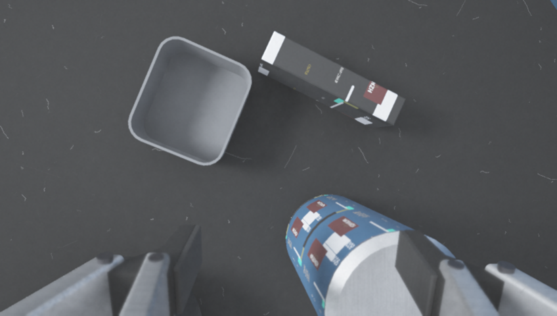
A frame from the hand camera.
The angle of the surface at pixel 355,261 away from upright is 46°.
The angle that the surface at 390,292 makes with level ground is 0°.
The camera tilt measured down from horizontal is 83°.
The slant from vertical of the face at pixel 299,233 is 0°.
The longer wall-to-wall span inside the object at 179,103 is 6.7 cm.
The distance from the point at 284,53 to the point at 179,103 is 8.4 cm.
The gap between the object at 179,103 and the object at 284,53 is 1.0 cm.
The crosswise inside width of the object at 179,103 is 5.9 cm.
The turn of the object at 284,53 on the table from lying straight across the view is 25°.
